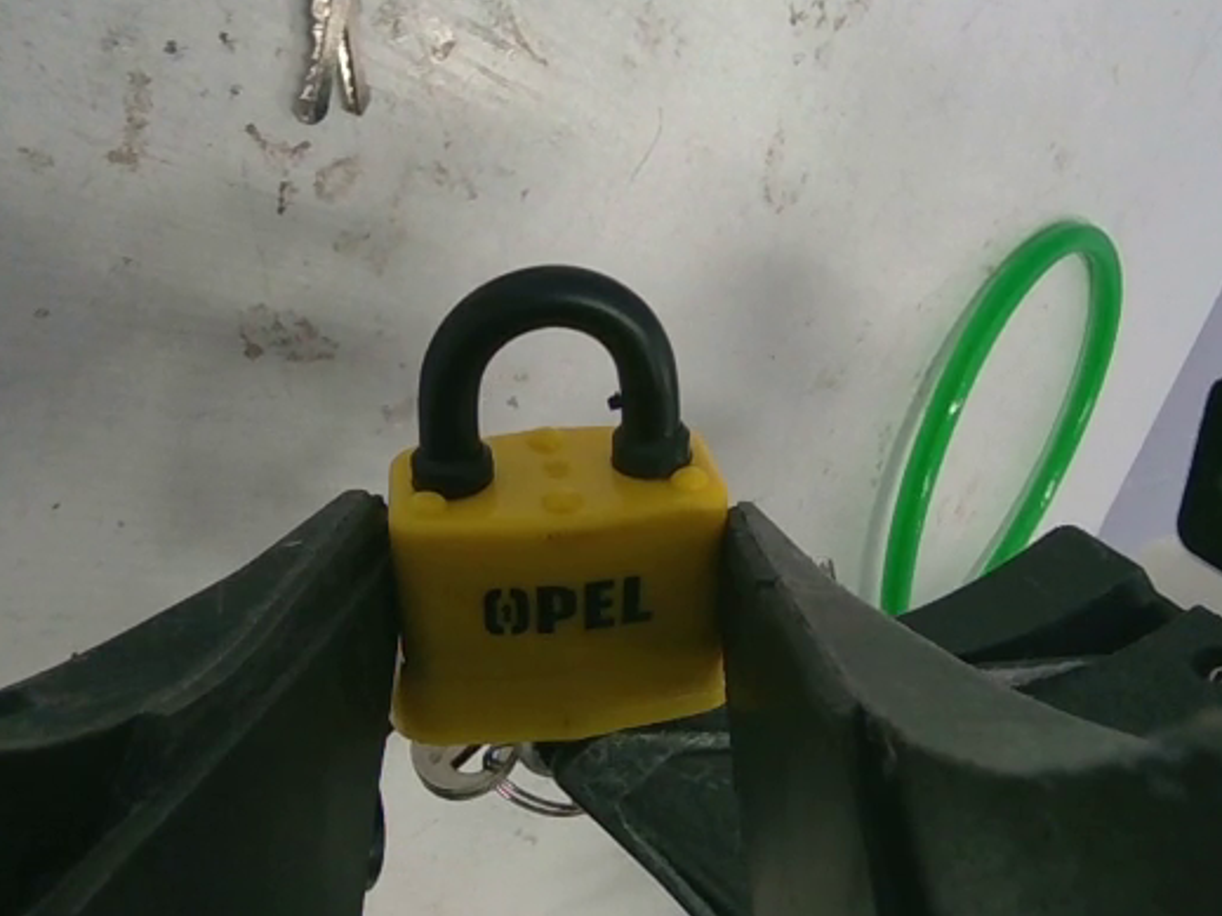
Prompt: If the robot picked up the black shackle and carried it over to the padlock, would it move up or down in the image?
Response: down

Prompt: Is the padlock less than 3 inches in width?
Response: Yep

